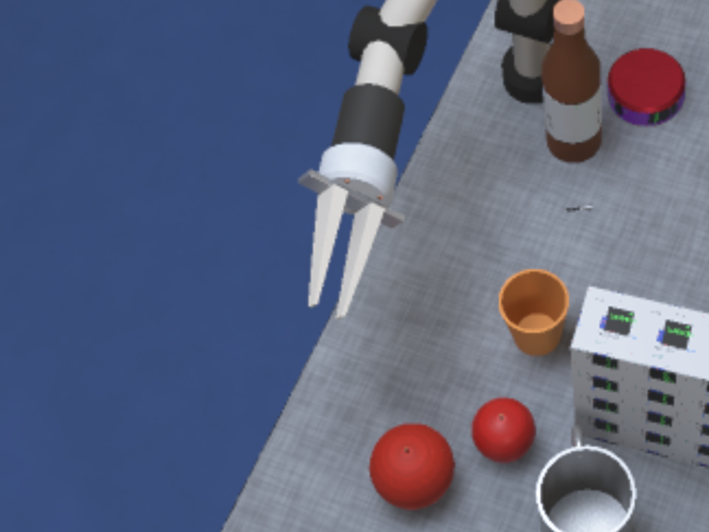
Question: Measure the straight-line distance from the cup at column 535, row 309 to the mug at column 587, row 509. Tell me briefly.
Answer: approx 0.21 m

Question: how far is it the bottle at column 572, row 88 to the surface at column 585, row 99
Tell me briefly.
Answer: ~0.03 m

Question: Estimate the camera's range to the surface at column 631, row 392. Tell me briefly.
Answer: Maybe 1.32 m.

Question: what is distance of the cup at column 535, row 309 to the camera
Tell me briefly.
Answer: The depth is 1.52 m.

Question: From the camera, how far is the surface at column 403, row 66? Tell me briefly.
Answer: The depth is 1.37 m.

